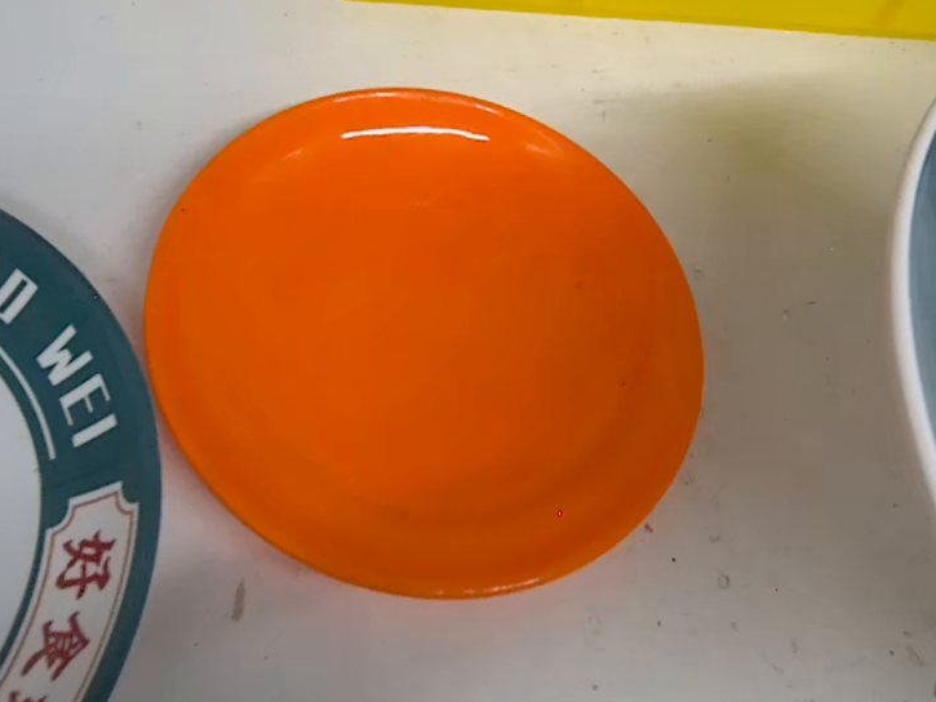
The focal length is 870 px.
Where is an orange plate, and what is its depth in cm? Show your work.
Position in the image: (424, 341)
Edges: (155, 259), (694, 429)
Apparent size = √((694 − 155)² + (429 − 259)²) = 565 px
True size ≈ 15.0 cm
Depth = focal length × true size / apparent size = 870 × 15.0 / 565 = 23.1 cm
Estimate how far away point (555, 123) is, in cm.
31.5
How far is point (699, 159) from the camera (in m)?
0.327
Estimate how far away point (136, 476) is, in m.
0.195
